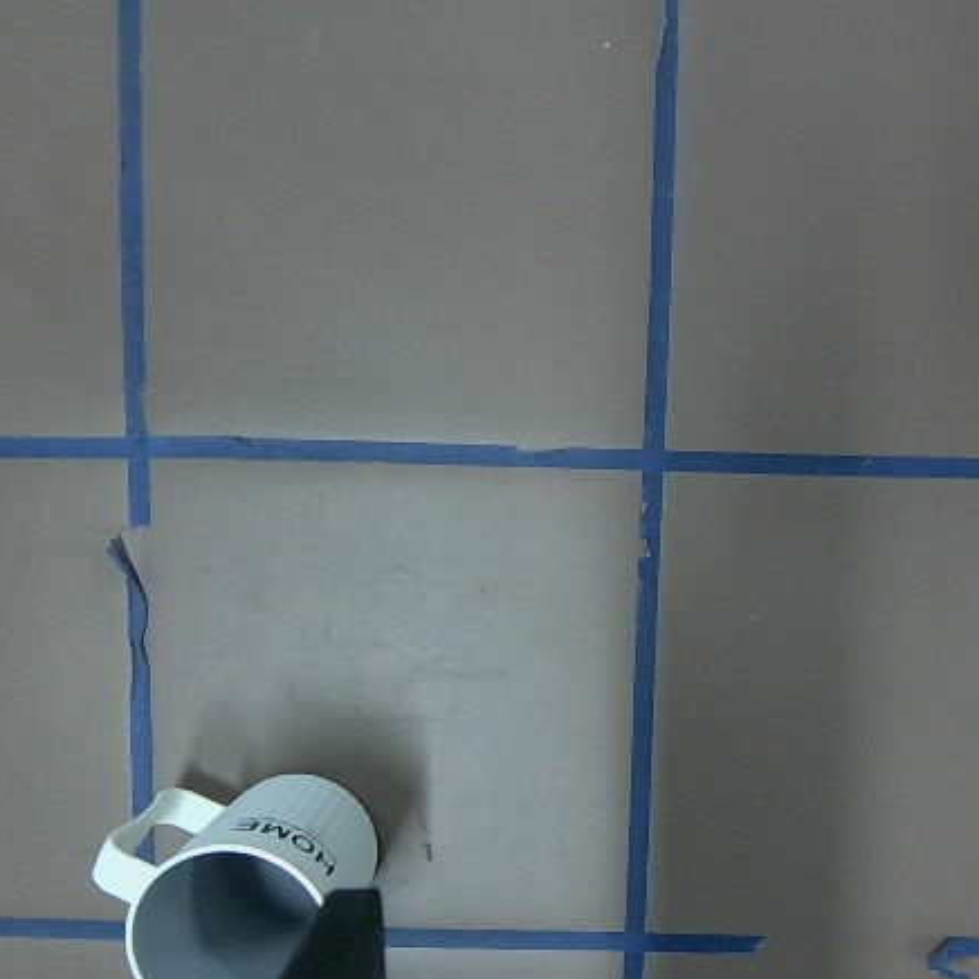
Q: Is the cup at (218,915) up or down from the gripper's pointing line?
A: down
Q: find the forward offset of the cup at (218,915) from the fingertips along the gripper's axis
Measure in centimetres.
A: ~30 cm
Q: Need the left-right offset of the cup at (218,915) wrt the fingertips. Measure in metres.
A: 0.19 m to the left
